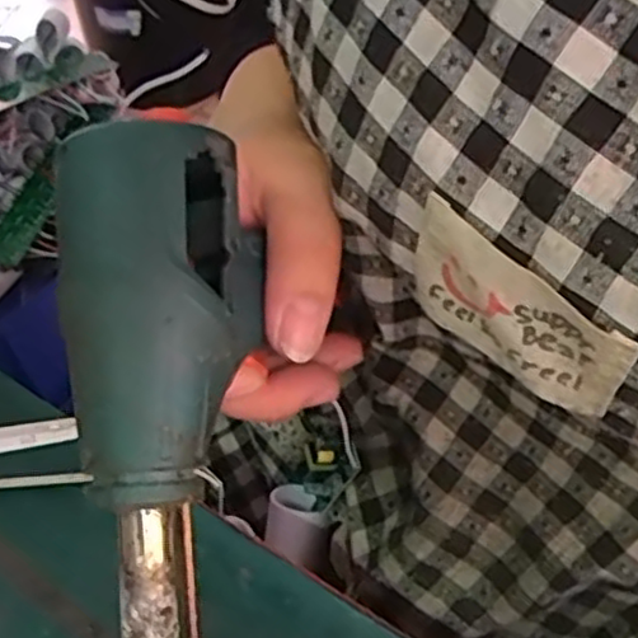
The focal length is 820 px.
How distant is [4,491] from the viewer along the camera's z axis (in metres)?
0.25

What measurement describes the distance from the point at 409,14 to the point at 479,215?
51 mm

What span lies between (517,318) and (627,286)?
1.14 inches

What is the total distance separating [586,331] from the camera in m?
0.18

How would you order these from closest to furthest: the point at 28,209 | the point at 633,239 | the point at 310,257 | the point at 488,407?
1. the point at 633,239
2. the point at 310,257
3. the point at 488,407
4. the point at 28,209

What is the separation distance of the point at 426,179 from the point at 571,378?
59 millimetres

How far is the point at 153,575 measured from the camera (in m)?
0.17

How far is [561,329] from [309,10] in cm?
11.1

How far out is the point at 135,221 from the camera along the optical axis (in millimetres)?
177

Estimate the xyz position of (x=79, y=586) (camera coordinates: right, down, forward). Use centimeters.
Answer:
(-7.2, 8.0, 23.6)

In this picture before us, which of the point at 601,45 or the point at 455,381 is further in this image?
the point at 455,381

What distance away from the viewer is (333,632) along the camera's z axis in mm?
229

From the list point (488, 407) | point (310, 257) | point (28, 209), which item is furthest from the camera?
point (28, 209)

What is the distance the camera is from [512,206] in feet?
0.62

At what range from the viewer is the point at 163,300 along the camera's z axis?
175mm

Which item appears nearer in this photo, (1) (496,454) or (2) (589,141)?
(2) (589,141)

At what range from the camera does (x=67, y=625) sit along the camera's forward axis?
0.23 metres

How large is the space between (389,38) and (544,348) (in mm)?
83

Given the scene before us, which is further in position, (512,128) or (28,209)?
(28,209)

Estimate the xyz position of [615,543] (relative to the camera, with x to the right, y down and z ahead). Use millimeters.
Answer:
(89, 68, 247)

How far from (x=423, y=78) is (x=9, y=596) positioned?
184 millimetres

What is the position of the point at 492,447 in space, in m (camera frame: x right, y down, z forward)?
(0.058, 0.044, 0.277)

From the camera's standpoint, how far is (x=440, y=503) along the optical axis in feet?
0.91
